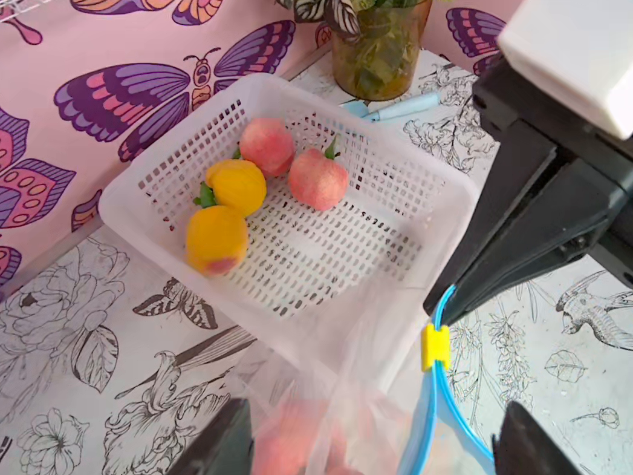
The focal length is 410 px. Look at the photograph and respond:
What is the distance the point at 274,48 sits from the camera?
0.68 metres

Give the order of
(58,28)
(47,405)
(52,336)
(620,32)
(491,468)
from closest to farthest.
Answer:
(620,32)
(491,468)
(58,28)
(47,405)
(52,336)

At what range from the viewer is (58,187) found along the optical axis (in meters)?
0.53

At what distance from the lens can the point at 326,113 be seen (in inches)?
20.20

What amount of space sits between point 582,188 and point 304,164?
39.6 centimetres

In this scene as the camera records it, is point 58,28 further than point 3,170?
No

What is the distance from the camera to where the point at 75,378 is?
47.5 cm

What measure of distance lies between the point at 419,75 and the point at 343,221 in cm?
32.7

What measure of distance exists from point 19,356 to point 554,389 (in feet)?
1.87

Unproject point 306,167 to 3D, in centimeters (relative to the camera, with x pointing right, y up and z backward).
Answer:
(-1.0, 8.3, -50.4)

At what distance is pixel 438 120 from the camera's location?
63.9 cm

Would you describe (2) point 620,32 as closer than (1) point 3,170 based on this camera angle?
Yes

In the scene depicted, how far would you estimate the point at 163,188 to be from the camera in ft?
1.65

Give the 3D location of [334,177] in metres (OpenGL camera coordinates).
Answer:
(0.024, 0.071, -0.503)

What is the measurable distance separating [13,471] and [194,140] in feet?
1.11

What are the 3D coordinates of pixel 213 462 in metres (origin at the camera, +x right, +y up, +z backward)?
(-0.017, -0.037, -0.080)

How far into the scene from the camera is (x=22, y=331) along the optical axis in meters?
0.50

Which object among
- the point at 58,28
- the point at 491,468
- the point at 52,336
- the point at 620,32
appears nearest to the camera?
the point at 620,32

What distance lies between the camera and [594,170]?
0.430 feet

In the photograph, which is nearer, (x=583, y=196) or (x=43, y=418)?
(x=583, y=196)

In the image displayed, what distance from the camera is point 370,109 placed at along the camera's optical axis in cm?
65.6

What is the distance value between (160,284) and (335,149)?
0.26 m

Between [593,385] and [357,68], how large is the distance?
52.0cm
